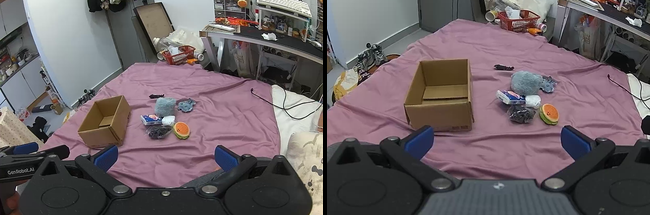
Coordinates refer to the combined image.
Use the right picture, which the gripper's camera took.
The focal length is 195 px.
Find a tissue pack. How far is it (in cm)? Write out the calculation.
Position in the image: (510, 97)
Endpoints: (496, 97), (524, 99)
Apparent span = √((524 − 496)² + (99 − 97)²) = 28 px
True span ≈ 8.0 cm
Depth = focal length × true span ÷ apparent span = 195 × 8.0 ÷ 28 = 55.7 cm
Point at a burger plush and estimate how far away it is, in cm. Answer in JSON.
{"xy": [549, 114], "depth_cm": 50.5}
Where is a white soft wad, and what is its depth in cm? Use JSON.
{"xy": [533, 101], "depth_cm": 53.0}
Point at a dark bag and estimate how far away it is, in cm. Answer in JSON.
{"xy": [522, 114], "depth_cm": 48.9}
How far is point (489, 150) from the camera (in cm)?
43.0
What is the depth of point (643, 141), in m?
0.076
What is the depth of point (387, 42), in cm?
155.1
